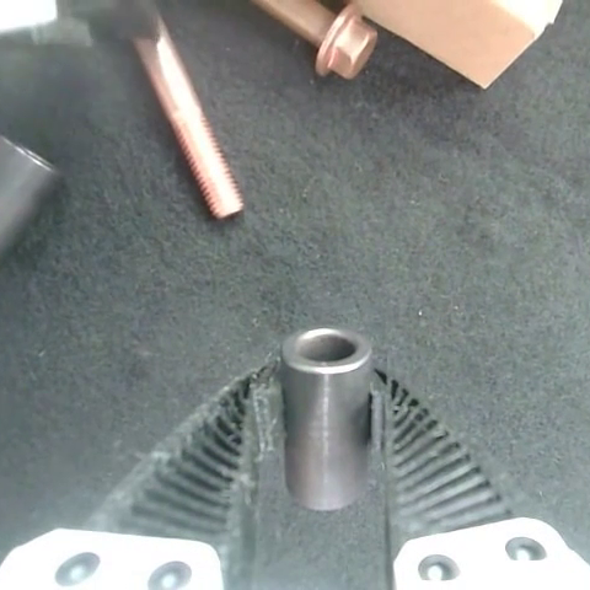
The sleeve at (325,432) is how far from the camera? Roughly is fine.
Roughly 11 cm from the viewpoint.
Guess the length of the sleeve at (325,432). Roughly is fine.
Around 4 cm, longest side.
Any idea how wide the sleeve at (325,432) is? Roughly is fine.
Around 2 cm across.
